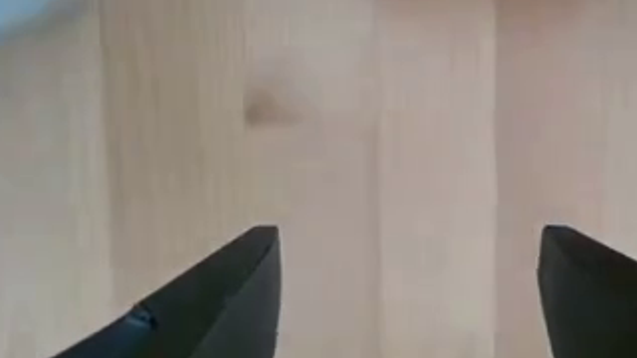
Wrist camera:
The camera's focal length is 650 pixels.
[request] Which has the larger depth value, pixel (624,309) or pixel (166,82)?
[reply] Pixel (166,82).
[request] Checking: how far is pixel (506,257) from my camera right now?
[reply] 252 millimeters.
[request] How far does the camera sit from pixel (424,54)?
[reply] 235 millimeters.
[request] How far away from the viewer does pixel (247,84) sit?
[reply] 225 millimeters.
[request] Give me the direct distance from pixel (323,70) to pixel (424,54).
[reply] 38 millimeters.
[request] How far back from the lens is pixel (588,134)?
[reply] 251 millimeters.
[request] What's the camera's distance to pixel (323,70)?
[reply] 229 millimeters.
